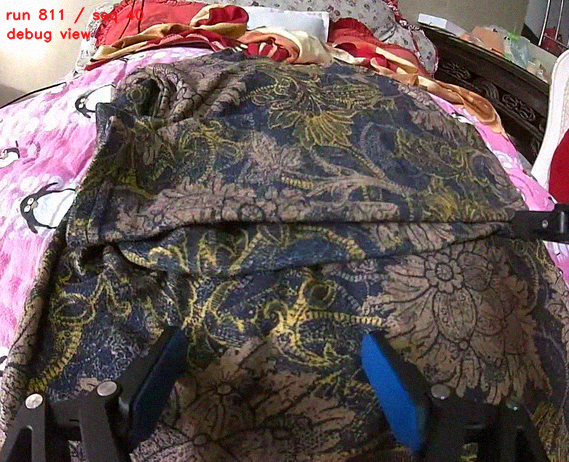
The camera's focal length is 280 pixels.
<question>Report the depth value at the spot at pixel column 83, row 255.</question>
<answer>4.5 inches</answer>
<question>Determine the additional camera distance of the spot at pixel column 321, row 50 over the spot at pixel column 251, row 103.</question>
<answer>5.4 inches</answer>
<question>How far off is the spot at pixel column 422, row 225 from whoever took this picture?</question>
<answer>6.5 inches</answer>
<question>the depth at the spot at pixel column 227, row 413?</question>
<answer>3.3 inches</answer>
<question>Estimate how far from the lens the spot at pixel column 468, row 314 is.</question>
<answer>5.1 inches</answer>
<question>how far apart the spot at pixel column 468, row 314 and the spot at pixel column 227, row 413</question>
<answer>5.4 inches</answer>
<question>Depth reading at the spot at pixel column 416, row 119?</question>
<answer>9.8 inches</answer>
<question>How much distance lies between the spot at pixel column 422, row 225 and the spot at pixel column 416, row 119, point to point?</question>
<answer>5.8 inches</answer>
